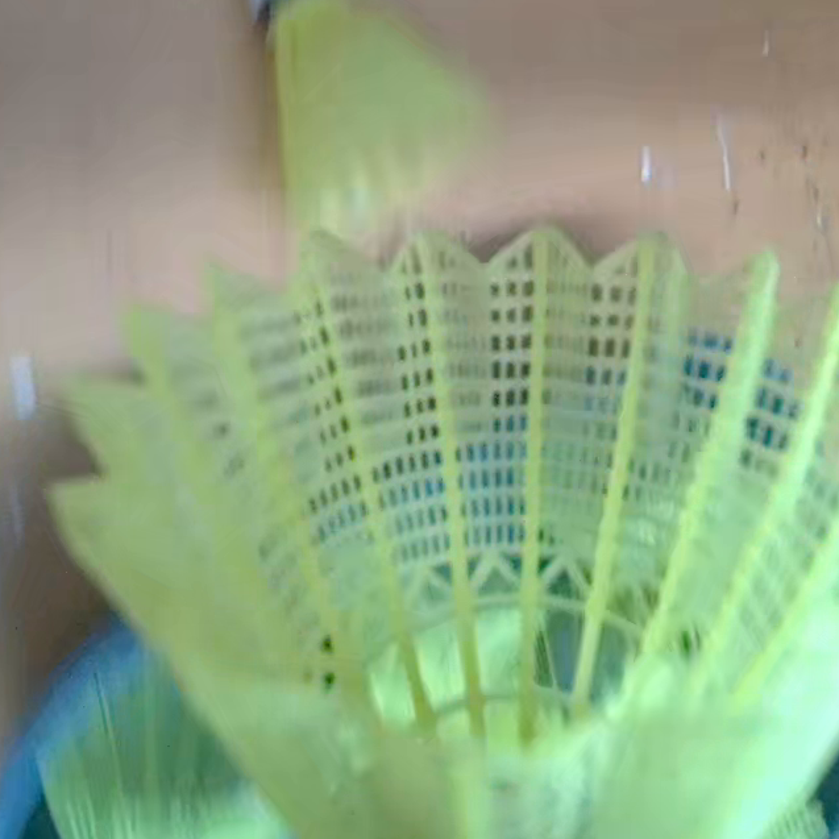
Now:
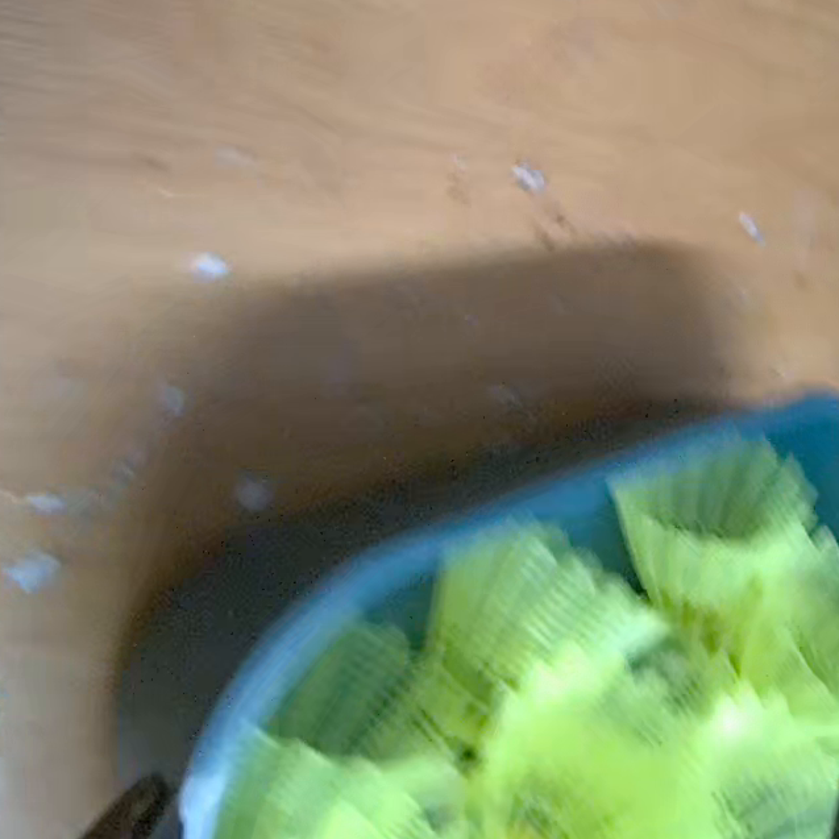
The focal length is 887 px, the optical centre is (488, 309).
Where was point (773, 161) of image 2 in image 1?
[662, 96]
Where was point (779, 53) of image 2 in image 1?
out of view
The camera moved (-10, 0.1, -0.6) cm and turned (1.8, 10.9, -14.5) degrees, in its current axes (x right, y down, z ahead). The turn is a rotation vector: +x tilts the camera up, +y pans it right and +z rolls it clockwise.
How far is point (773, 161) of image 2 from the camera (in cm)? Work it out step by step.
Match in image 1: (662, 96)
Lens distortion: small, but non-square pixels can throw off triangulation
Estimated depth ≈ 36.8 cm
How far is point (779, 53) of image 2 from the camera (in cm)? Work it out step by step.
Match in image 1: out of view, so can't triangulate
Estimated depth ≈ 36.4 cm
